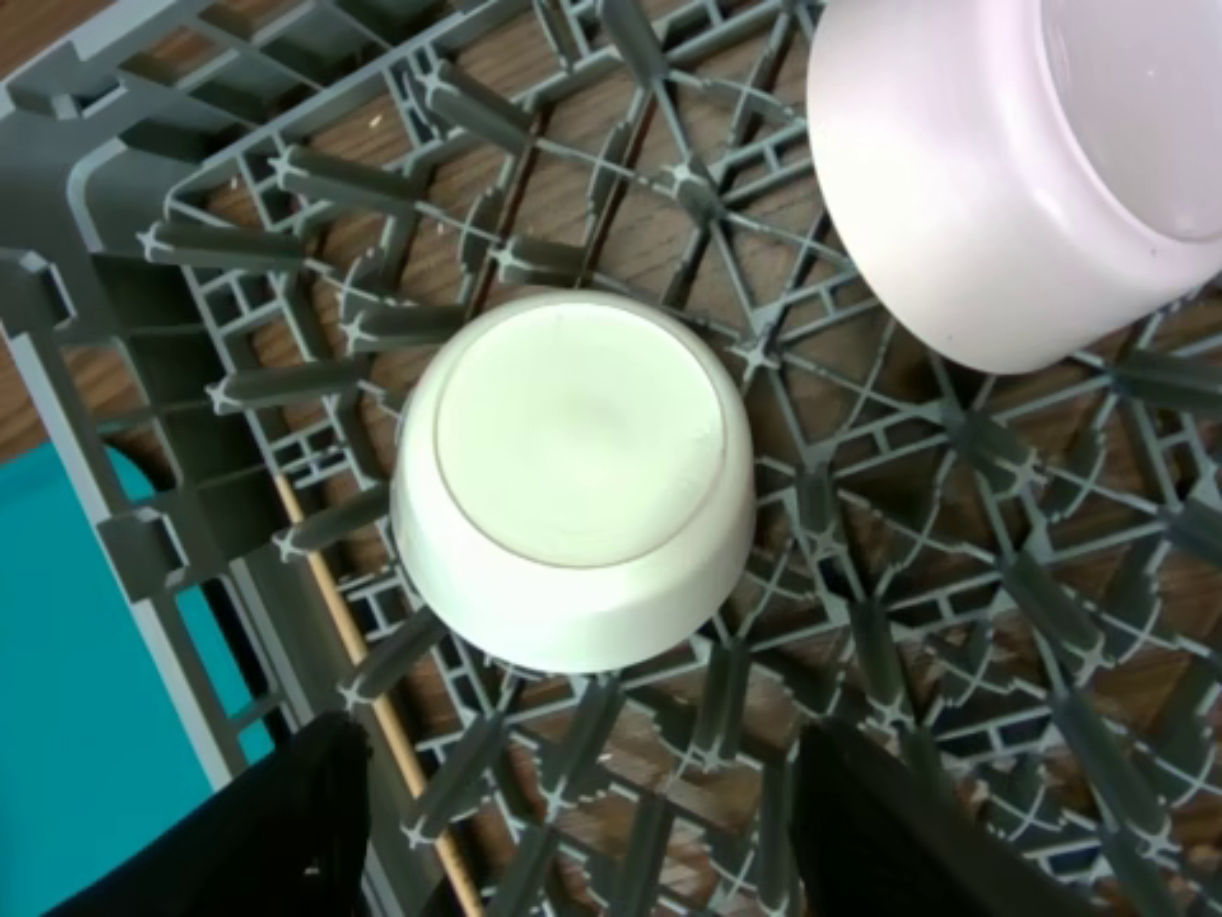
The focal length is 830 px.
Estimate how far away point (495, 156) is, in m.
0.32
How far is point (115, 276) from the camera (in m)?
0.31
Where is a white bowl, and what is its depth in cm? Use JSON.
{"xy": [576, 462], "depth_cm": 22.5}
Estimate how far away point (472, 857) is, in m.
0.36
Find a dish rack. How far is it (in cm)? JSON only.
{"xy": [266, 306], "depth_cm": 33.6}
